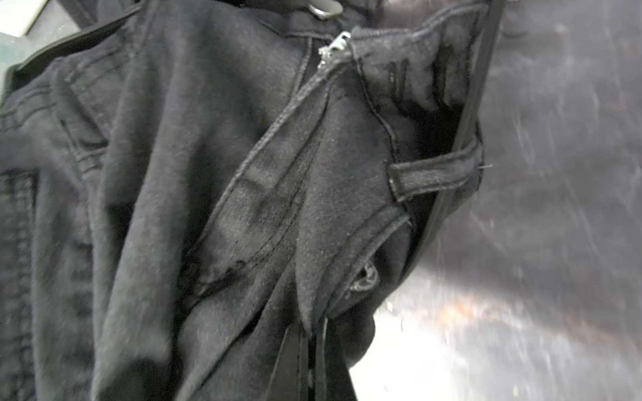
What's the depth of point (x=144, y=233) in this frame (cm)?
Looks like 10 cm.
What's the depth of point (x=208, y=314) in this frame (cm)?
Looks like 11 cm.
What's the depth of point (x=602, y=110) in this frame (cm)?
Looks like 11 cm.
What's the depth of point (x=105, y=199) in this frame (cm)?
Looks like 11 cm.
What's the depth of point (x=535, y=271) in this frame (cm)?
Looks like 12 cm.
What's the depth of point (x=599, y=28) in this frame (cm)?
Looks like 11 cm.
